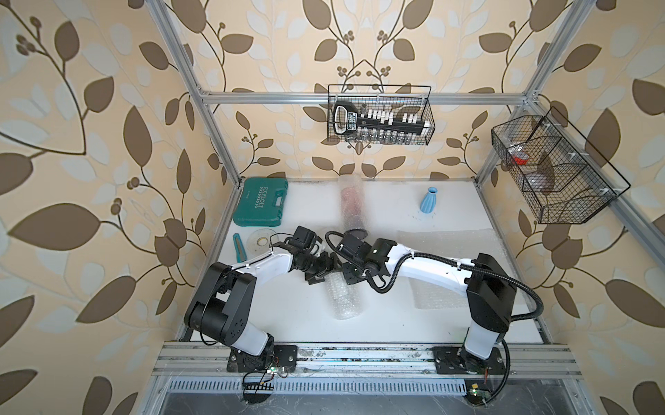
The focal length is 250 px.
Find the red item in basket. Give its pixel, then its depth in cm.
(515, 159), 82.7 cm
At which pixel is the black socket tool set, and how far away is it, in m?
(375, 125), 0.846 m
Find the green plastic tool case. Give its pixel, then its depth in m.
(260, 201), 1.083 m
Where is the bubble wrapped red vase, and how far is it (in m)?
(352, 190), 1.059 m
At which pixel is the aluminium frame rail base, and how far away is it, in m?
(327, 379), 0.726 m
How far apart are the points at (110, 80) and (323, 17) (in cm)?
58.1
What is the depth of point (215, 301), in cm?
48.1
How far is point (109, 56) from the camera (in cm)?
61.1
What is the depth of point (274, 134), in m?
1.065
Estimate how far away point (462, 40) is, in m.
0.800
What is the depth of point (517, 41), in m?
0.801
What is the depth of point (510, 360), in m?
0.710
